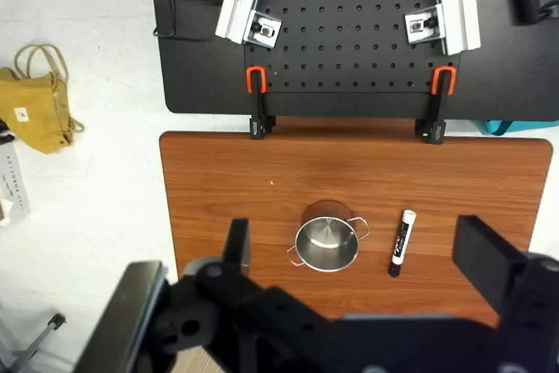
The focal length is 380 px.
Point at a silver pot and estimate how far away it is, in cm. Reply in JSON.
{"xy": [328, 253], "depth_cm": 64.1}
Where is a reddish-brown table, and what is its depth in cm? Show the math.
Location: (216, 175)
Endpoints: (169, 211), (533, 226)
Size in the image = √((533 - 169)² + (226 - 211)²) = 364 px
Real size ≈ 60.0 cm
Distance = focal length × real size / size in the image = 380 × 60.0 / 364 = 62.6 cm
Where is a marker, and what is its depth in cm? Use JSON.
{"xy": [402, 243], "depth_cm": 62.6}
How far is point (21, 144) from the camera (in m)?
1.582
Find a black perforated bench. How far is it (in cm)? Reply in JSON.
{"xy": [339, 46], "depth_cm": 54.8}
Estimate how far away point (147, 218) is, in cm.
163.2
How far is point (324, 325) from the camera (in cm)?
8.4
